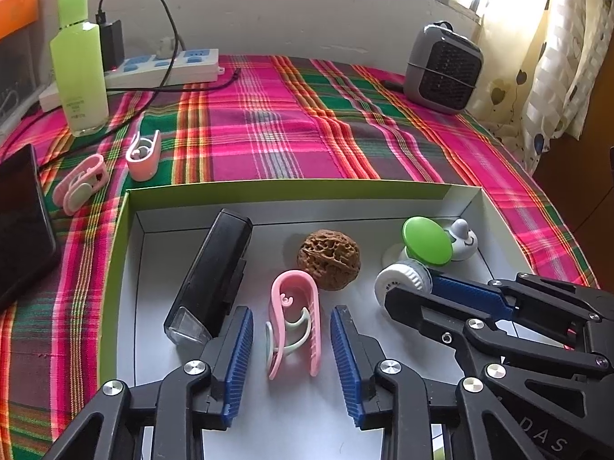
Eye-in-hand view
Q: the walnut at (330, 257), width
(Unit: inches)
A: 1.2 inches
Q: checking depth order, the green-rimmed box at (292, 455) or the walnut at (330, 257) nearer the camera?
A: The green-rimmed box
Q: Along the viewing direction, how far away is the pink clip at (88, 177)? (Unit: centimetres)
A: 15.2 centimetres
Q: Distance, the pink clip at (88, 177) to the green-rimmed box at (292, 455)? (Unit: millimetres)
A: 205 millimetres
